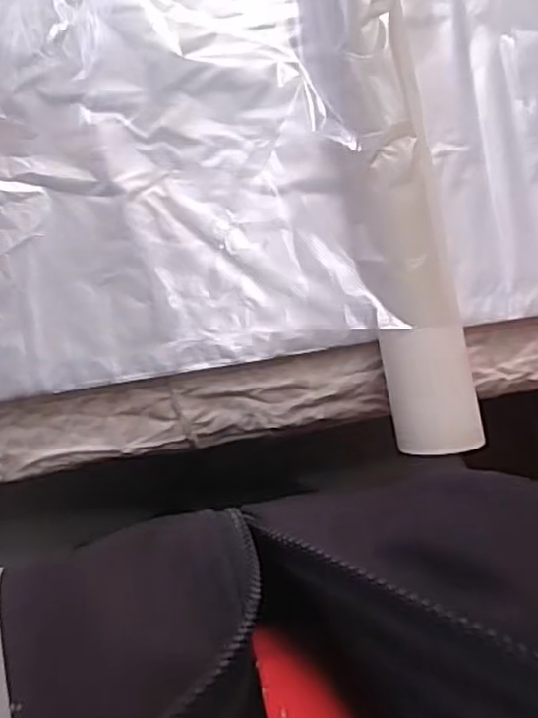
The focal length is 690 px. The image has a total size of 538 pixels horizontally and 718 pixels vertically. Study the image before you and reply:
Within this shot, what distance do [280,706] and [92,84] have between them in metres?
0.286

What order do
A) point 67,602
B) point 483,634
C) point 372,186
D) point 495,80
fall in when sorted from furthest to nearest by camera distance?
point 495,80
point 372,186
point 67,602
point 483,634

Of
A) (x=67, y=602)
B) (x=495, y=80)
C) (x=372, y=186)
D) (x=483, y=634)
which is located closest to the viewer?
(x=483, y=634)

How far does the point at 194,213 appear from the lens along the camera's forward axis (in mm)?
353

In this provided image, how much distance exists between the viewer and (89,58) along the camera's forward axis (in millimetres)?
340

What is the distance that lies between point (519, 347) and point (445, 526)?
18.1 cm

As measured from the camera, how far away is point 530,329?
0.379 m

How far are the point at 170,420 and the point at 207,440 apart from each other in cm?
2.2

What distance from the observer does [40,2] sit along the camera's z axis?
0.337m

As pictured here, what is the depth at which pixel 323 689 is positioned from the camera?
0.247 metres

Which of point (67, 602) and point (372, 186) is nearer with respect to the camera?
point (67, 602)

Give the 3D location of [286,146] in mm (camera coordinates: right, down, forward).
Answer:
(9, -112, 348)

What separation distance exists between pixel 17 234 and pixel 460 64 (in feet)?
0.834

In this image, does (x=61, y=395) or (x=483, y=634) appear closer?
(x=483, y=634)

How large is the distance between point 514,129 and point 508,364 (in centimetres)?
12.3

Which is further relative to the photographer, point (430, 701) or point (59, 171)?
point (59, 171)

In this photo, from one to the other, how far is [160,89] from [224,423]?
0.592ft

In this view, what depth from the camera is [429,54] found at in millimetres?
358

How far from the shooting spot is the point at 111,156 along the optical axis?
0.350 meters

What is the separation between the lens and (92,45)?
0.339 m

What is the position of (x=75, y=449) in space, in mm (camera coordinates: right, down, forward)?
(-103, 45, 369)

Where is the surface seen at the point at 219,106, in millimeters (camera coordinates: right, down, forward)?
(-27, -137, 355)

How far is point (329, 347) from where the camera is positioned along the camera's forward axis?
36.8cm
